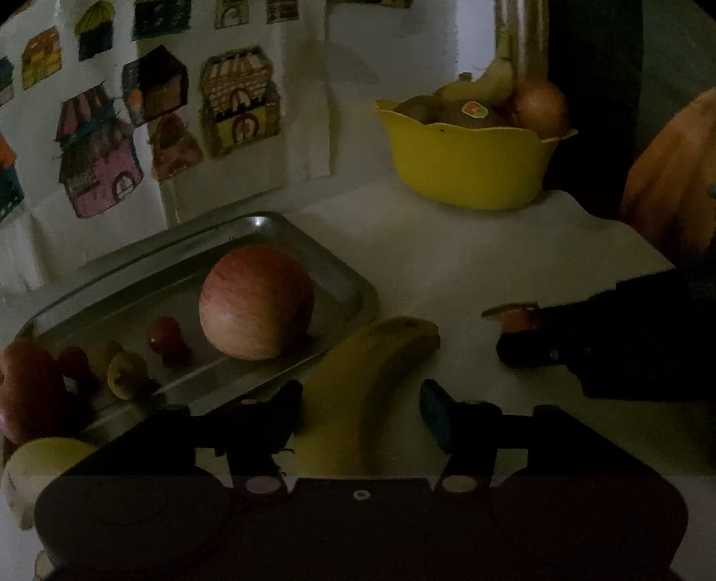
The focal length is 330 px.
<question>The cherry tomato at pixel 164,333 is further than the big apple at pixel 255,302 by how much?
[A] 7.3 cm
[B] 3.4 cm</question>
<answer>B</answer>
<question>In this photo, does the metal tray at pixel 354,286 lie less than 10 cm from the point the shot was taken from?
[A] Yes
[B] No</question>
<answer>B</answer>
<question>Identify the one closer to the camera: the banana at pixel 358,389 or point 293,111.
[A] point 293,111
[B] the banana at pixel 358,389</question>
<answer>B</answer>
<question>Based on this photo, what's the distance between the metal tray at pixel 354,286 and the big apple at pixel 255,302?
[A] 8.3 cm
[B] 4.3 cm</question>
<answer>A</answer>
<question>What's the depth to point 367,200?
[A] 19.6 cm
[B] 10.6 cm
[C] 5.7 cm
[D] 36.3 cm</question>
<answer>D</answer>
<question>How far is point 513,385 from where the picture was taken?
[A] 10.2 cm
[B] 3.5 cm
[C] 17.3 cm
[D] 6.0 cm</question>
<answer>C</answer>
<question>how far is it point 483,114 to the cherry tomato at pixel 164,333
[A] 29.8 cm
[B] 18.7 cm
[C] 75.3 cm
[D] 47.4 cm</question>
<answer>A</answer>
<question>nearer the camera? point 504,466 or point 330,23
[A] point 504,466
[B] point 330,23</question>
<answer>A</answer>
